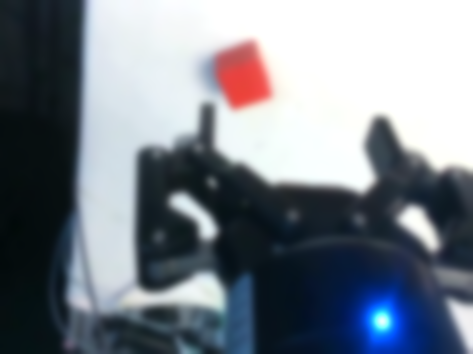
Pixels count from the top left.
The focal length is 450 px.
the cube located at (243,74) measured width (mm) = 53
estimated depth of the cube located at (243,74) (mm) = 474
